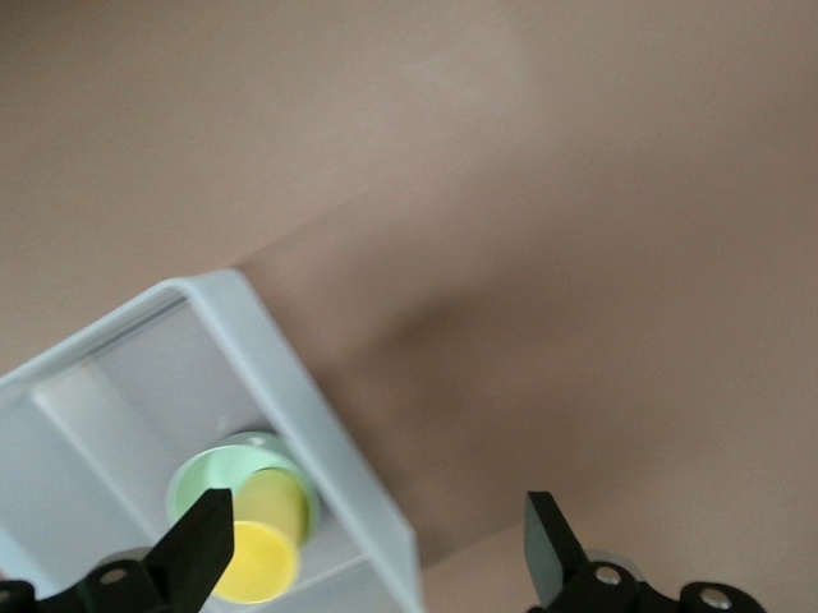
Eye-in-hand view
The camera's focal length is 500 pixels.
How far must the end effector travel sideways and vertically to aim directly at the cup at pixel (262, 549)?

Left by 9.9 centimetres, down by 12.7 centimetres.

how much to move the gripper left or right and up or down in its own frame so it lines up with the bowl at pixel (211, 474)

Left by 16.5 centimetres, down by 10.1 centimetres.

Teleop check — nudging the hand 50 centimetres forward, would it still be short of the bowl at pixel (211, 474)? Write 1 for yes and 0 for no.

0

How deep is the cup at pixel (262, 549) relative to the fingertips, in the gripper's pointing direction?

Roughly 18.2 centimetres.

